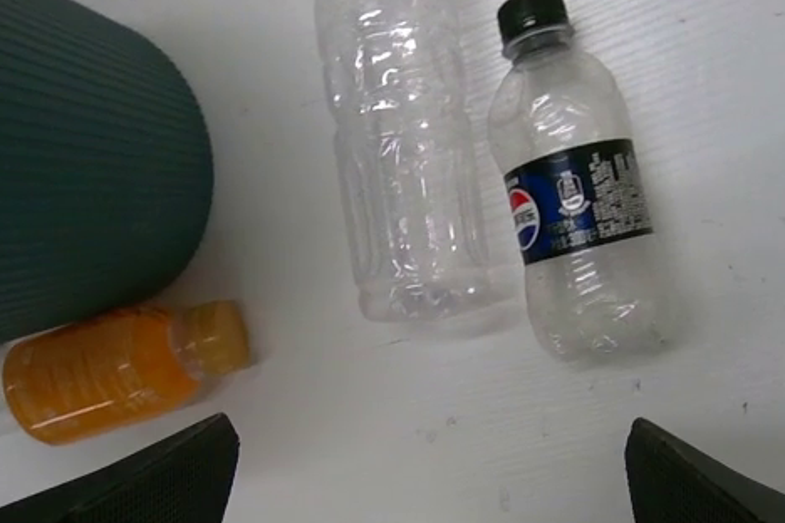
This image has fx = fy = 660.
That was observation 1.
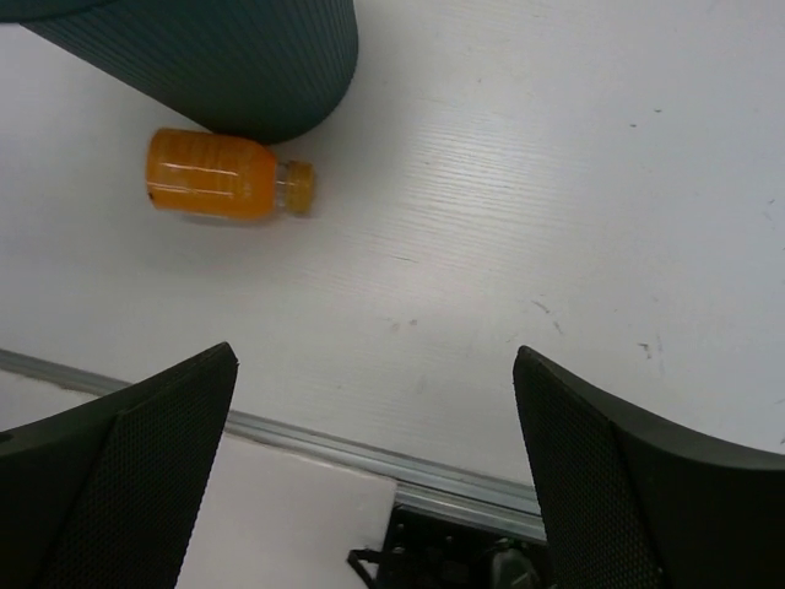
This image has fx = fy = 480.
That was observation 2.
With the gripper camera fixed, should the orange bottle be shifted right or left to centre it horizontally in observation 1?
right
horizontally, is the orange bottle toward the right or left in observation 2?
left
